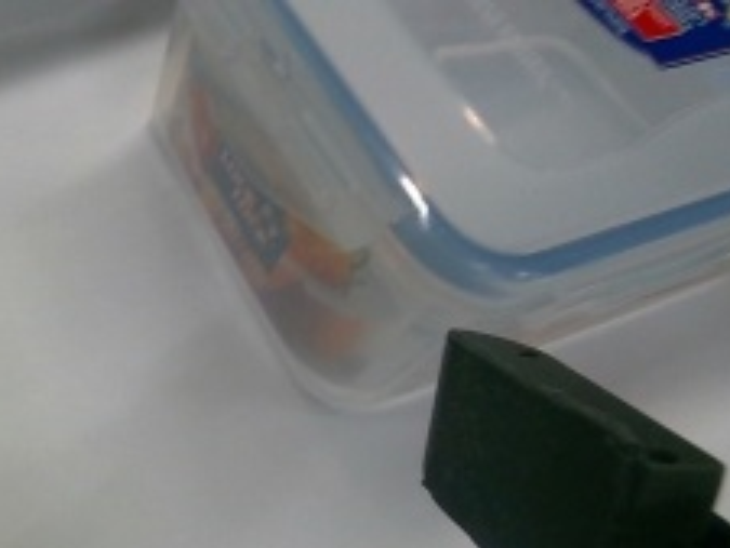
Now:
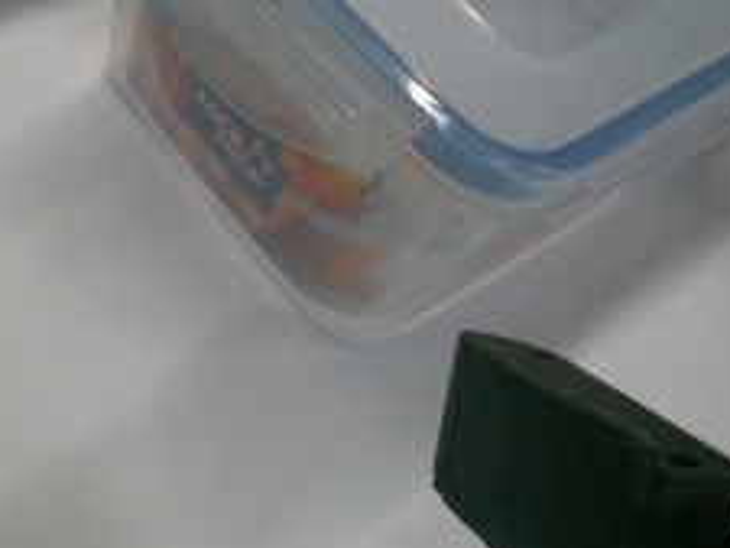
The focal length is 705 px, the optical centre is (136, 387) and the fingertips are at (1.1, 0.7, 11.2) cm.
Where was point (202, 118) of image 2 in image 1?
[224, 176]
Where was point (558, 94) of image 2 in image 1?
[541, 204]
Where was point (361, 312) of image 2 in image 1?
[346, 383]
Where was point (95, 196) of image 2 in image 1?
[129, 241]
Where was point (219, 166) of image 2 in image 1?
[233, 223]
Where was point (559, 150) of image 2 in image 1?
[530, 257]
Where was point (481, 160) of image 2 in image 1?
[454, 254]
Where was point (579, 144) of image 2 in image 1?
[551, 254]
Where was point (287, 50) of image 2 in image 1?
[293, 125]
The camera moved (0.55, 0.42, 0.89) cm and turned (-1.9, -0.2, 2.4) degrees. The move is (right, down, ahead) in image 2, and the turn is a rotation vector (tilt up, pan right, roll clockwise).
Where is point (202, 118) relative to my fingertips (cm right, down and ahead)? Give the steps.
In image 1: (224, 176)
Lens distortion: small
Corrected for the turn = (224, 176) rotated by (1.9, 0.2, -2.4) degrees = (218, 147)
Shift in y = 147 - 118 = 29 px
Pixels from centre = 147 - 387 = -240 px
Depth = (focal length · move down - pixels from centre · move ahead) / shift = (705 · 0.42 - (-240) · 0.89) / 29 = (296.1 - (-213.6)) / 29 = 509.7 / 29 = 17.6 cm
Right of the camera = (x - centre x) · depth / focal length = (202 - 136) · 17.6 / 705 = 1.6 cm
Down from the camera = (y - centre y) · depth / focal length = (118 - 387) · 17.6 / 705 = -6.7 cm
Offset = (right, down, depth) - fingertips = (1.6, -6.7, 17.6) - (1.1, 0.7, 11.2) = (0.5, -7.4, 6.4) cm
Would the fingertips close on that exact spot? no
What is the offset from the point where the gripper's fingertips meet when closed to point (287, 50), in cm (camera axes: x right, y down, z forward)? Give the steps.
In image 1: (293, 125)
Lens distortion: small
Corrected for the turn = (293, 125) rotated by (1.9, 0.2, -2.4) degrees = (286, 91)
Shift in y = 91 - 50 = 41 px
Pixels from centre = 91 - 387 = -296 px
Depth = (focal length · move down - pixels from centre · move ahead) / shift = (705 · 0.42 - (-296) · 0.89) / 41 = (296.1 - (-263.44)) / 41 = 559.54 / 41 = 13.6 cm
Right of the camera = (x - centre x) · depth / focal length = (287 - 136) · 13.6 / 705 = 2.9 cm
Down from the camera = (y - centre y) · depth / focal length = (50 - 387) · 13.6 / 705 = -6.5 cm
Offset = (right, down, depth) - fingertips = (2.9, -6.5, 13.6) - (1.1, 0.7, 11.2) = (1.8, -7.2, 2.4) cm
Would the fingertips close on that exact spot? no
